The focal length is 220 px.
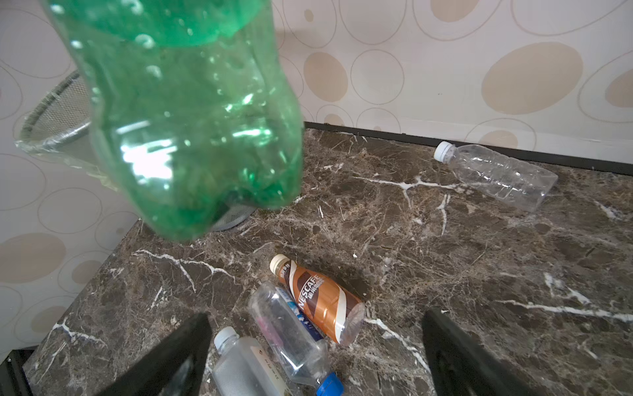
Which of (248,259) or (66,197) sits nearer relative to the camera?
(248,259)

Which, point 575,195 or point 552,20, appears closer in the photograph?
point 552,20

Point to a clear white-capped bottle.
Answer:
(497, 174)

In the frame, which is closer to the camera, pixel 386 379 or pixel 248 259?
pixel 386 379

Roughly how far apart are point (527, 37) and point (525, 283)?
0.295m

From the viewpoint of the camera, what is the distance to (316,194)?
0.450m

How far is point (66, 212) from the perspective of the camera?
1.677 feet

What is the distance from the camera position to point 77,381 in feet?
1.333

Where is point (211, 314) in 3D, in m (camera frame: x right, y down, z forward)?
(-0.184, 0.197, 0.391)

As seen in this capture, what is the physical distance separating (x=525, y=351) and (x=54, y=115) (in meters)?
0.701

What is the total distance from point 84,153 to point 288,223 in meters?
0.296

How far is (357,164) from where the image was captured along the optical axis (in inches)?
18.00

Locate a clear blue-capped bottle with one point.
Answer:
(291, 336)

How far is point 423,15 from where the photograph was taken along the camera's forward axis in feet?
1.031

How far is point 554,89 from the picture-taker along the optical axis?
310 mm

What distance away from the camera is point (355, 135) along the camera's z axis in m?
0.499

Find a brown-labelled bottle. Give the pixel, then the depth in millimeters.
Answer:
(319, 301), 289 millimeters

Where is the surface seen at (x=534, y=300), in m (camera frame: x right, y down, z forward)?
(0.271, 0.122, 0.275)

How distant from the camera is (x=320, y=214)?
16.77 inches

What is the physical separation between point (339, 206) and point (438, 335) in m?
0.344
